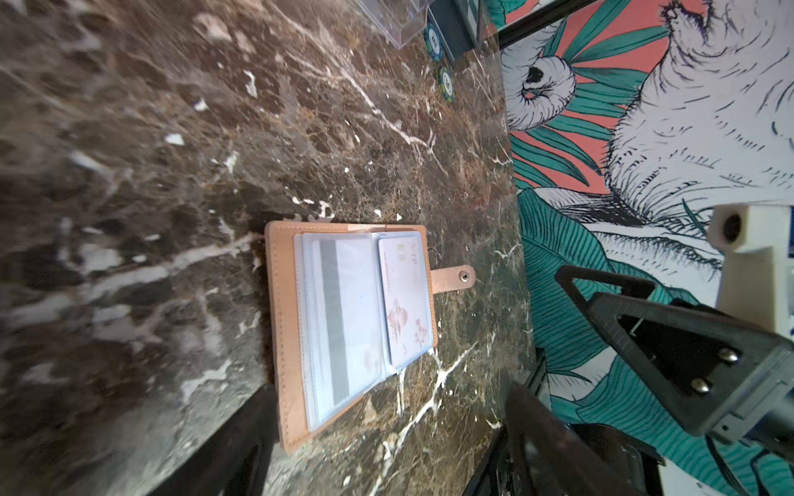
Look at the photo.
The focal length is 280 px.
The credit cards seen at (365,309) sits 9 centimeters from the gripper's fingertips.
